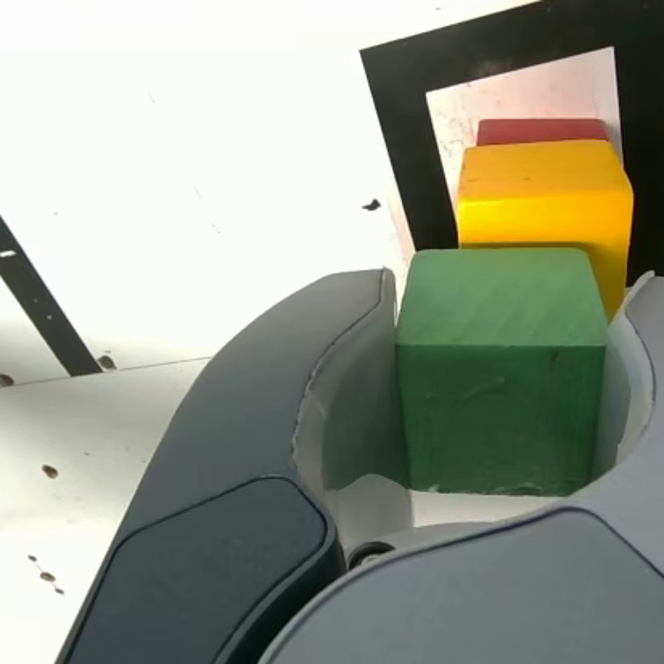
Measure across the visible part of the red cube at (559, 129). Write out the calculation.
True span ~ 4.3 cm
Opposite edges: (477, 132), (608, 128)
Span in pixels = sqrt((608 - 477)**2 + (132 - 128)**2) = 131 px
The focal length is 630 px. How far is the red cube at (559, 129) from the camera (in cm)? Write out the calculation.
Depth = focal length * true span / span in pixels = 630 * 4.3 / 131 = 20.7 cm
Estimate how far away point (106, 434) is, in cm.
33.5
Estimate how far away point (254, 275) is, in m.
0.264
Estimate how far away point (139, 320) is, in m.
0.287
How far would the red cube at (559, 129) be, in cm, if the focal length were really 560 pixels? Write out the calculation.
Depth = focal length * true span / span in pixels = 560 * 4.3 / 131 = 18.4 cm
